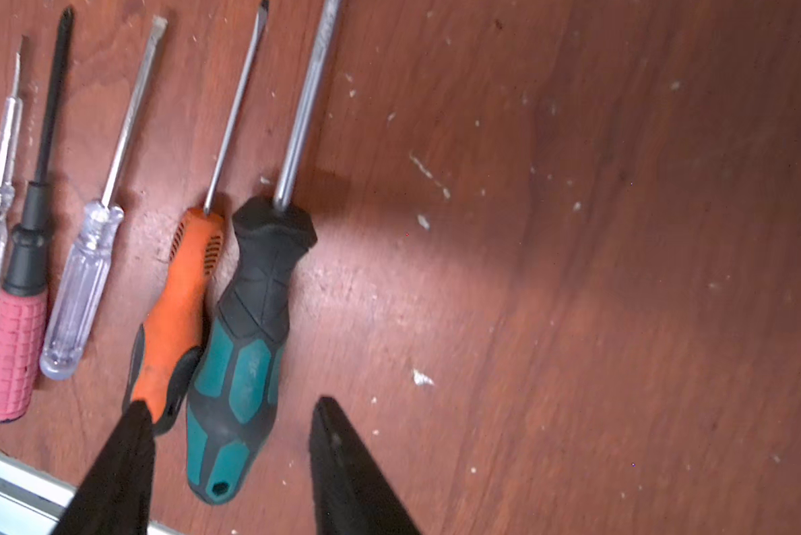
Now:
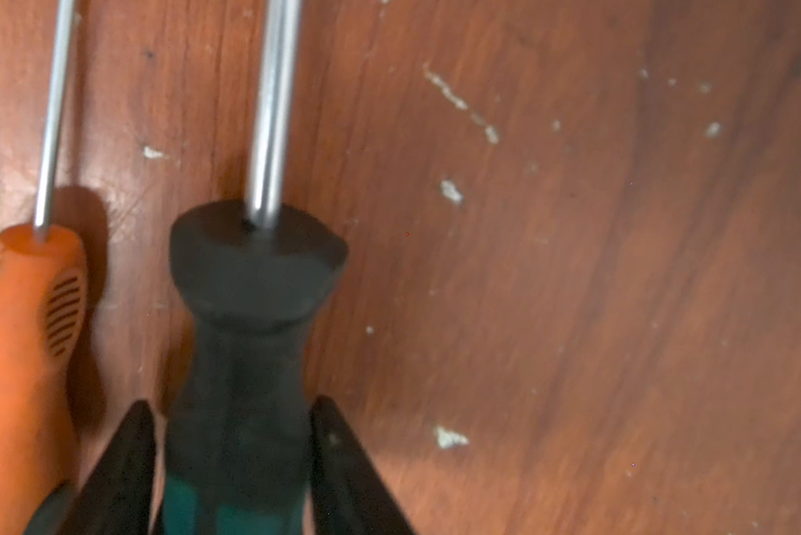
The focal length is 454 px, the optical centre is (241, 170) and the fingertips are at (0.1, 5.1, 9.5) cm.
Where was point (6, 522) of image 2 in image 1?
[171, 352]
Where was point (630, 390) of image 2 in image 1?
[539, 366]
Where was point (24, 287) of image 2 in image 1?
[198, 234]
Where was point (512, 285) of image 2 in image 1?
[459, 283]
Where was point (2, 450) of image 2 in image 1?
[173, 316]
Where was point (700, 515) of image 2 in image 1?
[598, 472]
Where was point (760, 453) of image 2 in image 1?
[636, 429]
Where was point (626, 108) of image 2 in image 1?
[523, 188]
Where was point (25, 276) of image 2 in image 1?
[199, 229]
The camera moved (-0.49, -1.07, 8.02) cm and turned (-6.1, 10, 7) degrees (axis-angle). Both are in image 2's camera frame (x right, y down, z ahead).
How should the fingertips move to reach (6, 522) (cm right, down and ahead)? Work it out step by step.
Same point in image 1: (171, 352)
Lens distortion: small
With the camera's turn undone = (171, 352) rotated by (6.1, -10, -7) degrees = (112, 316)
Disparity in y = 316 - 522 = -206 px
Pixels from centre = 316 - 170 = 146 px
Depth = (focal length · move down - pixels from centre · move ahead) / disparity = (454 · (-1.07) - 146 · 8.02) / (-206) = (-485.78 - 1170.92) / (-206) = -1656.7 / (-206) = 8.0 cm
Right of the camera ≈ -4.2 cm
Down from the camera ≈ 5.8 cm
Offset = (right, down, depth) - fingertips = (-4.2, 5.8, 8.0) - (0.1, 5.1, 9.5) = (-4.3, 0.7, -1.5) cm
Is that point where the fingertips would close? maybe
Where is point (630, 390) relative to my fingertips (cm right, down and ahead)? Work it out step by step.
Same point in image 1: (539, 366)
Lens distortion: small
With the camera's turn undone = (539, 366) rotated by (6.1, -10, -7) degrees = (445, 268)
Disparity in x = 445 - 630 = -185 px
Pixels from centre = 445 - 241 = 204 px
Depth = (focal length · move right - pixels from centre · move ahead) / disparity = (454 · (-0.49) - 204 · 8.02) / (-185) = (-222.46 - 1636.08) / (-185) = -1858.54 / (-185) = 10.0 cm
Right of the camera ≈ 8.6 cm
Down from the camera ≈ 4.6 cm
Offset = (right, down, depth) - fingertips = (8.6, 4.6, 10.0) - (0.1, 5.1, 9.5) = (8.5, -0.5, 0.5) cm
Is that point where the fingertips would close? no
